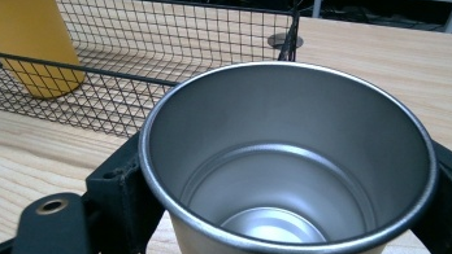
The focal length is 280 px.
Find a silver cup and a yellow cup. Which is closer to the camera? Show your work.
Silver cup: pixel (288, 161), depth ≈ 11.9 cm
Yellow cup: pixel (22, 30), depth ≈ 25.2 cm
Compare the depths: 11.9 < 25.2
Answer: silver cup
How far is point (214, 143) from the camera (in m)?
0.105
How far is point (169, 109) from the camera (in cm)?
8.3
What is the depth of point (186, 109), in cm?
9.0
